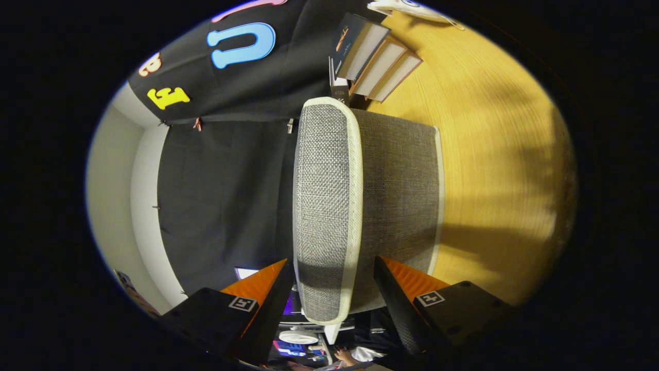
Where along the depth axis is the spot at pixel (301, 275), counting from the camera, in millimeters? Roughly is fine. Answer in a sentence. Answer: It's roughly 120 mm from the lens.
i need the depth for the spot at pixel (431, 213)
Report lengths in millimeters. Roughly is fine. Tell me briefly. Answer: Estimated at 169 mm.
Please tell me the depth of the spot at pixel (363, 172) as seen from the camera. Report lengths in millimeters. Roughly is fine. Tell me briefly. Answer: Maybe 137 mm.
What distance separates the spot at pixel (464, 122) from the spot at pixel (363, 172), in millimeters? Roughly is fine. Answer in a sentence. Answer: I'd say 150 mm.
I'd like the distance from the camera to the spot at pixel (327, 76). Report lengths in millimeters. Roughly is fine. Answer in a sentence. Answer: I'd estimate 633 mm.
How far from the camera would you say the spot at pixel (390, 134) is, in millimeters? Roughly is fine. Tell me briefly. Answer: Depth: 146 mm.
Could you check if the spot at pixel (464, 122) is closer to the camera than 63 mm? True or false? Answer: false
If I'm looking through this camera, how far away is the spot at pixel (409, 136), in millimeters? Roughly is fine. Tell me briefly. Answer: 155 mm from the camera.
